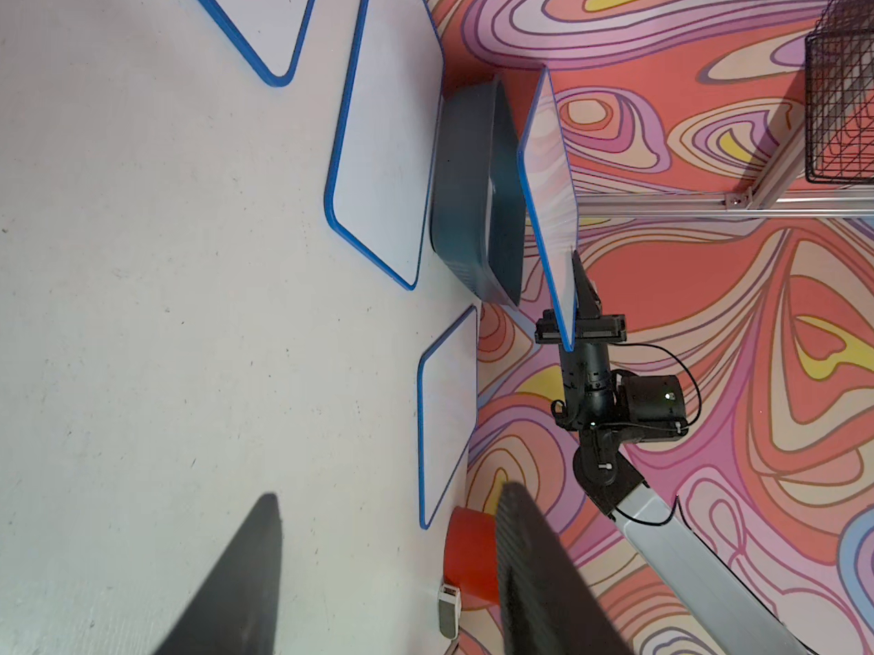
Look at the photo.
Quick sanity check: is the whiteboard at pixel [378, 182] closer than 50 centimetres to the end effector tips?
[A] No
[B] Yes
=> B
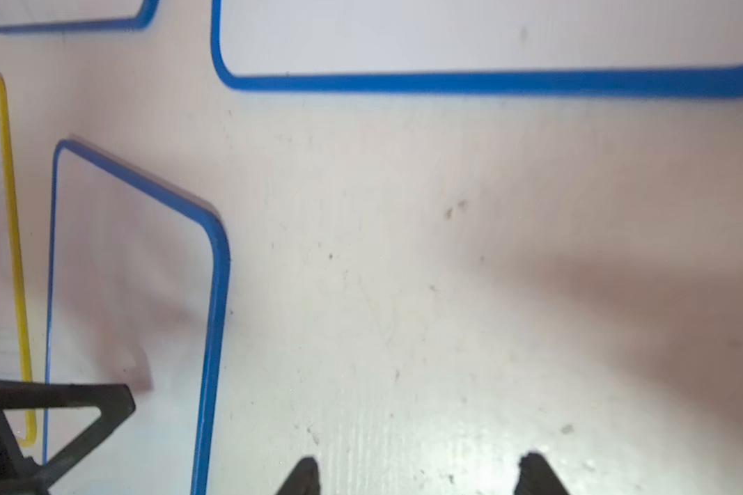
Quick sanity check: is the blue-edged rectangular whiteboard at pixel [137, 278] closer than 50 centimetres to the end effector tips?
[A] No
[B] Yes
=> B
